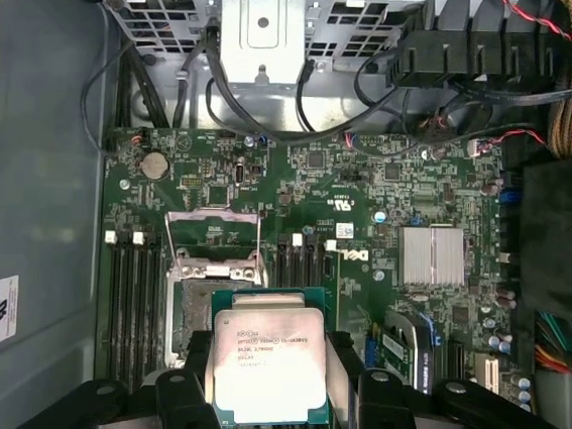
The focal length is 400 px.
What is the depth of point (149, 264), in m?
0.301
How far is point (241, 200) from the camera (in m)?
0.305
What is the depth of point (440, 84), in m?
0.255
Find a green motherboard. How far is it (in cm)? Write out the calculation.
Pixel: (331, 216)
Opposite edges: (100, 256), (498, 265)
Apparent span = sqrt((498 - 100)**2 + (265 - 256)**2) = 398 px
Physical span ~ 30.0 cm
Distance = focal length * physical span / apparent span = 400 * 30.0 / 398 = 30.2 cm
